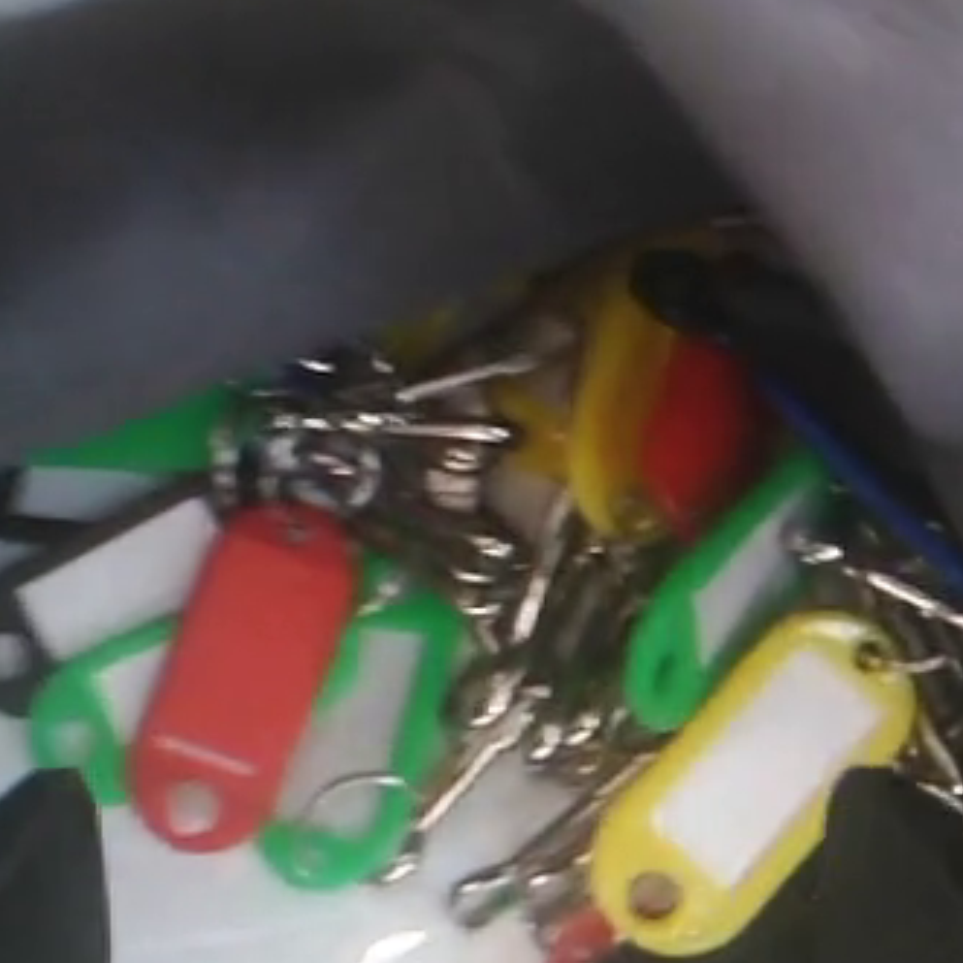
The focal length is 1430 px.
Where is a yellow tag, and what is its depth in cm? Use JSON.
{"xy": [725, 813], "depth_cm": 17.2}
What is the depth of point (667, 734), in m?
0.179
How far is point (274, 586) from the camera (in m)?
0.192
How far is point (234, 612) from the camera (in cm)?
19.2
